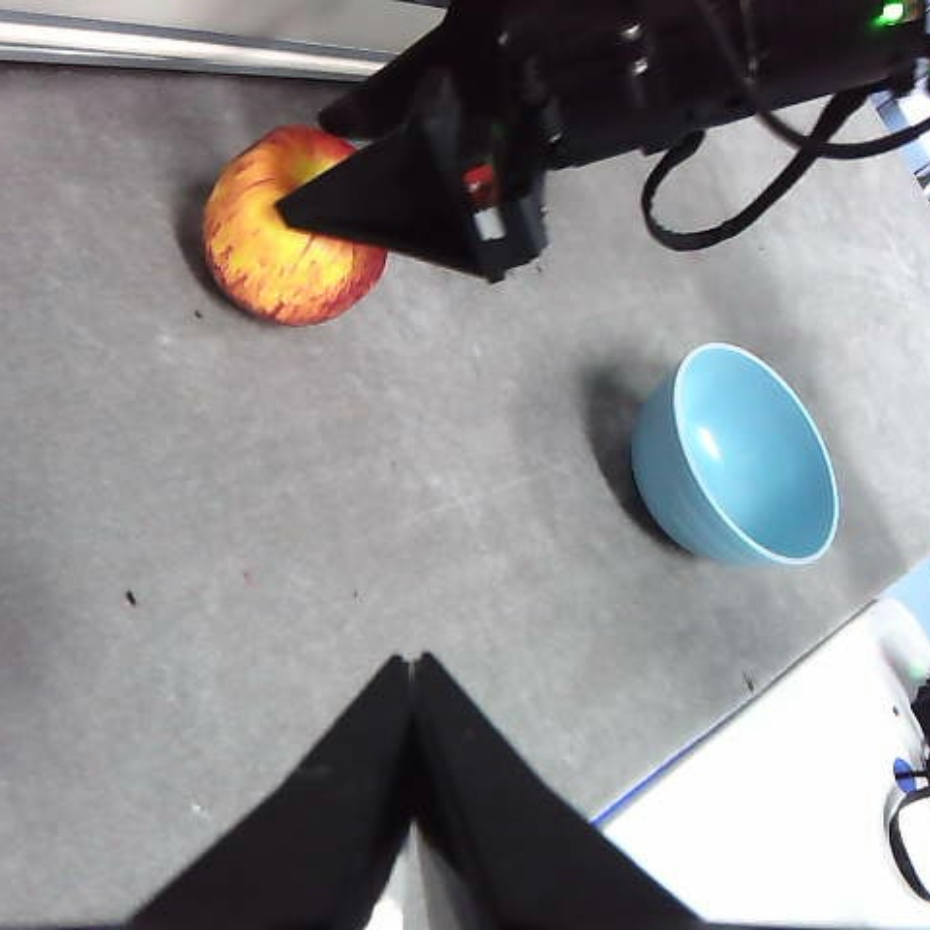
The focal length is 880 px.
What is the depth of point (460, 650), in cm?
37.1
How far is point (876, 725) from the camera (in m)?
0.50
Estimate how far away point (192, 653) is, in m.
0.31
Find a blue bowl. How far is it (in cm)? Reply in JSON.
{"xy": [737, 456], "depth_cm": 50.8}
